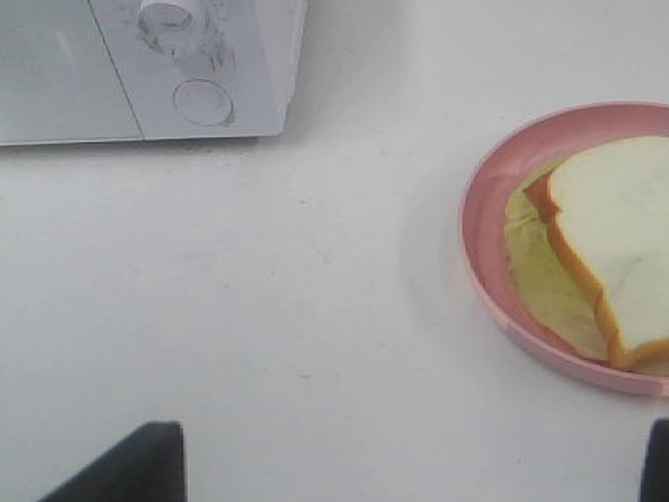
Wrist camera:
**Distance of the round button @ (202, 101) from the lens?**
Approx. 49.7 centimetres

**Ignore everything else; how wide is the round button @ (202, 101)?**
Approx. 3.5 centimetres

